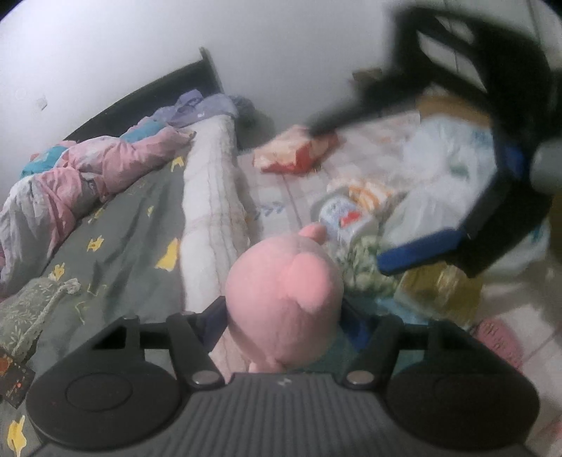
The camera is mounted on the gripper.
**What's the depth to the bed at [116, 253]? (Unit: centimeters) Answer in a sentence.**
The range from the camera to the bed at [116, 253] is 38.2 cm.

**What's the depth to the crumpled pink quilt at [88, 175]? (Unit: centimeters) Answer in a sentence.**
The range from the camera to the crumpled pink quilt at [88, 175] is 71.2 cm.

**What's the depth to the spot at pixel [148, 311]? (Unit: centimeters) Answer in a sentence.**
The range from the camera to the spot at pixel [148, 311] is 21.1 cm.

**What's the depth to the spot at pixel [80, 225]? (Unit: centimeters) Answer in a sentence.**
The range from the camera to the spot at pixel [80, 225] is 66.8 cm.

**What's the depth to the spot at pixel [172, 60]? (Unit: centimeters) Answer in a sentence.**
The range from the camera to the spot at pixel [172, 60] is 140.5 cm.

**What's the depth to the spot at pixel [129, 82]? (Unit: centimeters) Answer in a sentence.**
The range from the camera to the spot at pixel [129, 82] is 141.7 cm.

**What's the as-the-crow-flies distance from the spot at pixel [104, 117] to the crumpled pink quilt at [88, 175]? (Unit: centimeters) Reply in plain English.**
Straight-line distance, the spot at pixel [104, 117] to the crumpled pink quilt at [88, 175]: 116.0 cm.

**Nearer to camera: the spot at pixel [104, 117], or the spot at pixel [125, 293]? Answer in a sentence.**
Out of the spot at pixel [104, 117] and the spot at pixel [125, 293], closest to the camera is the spot at pixel [125, 293].

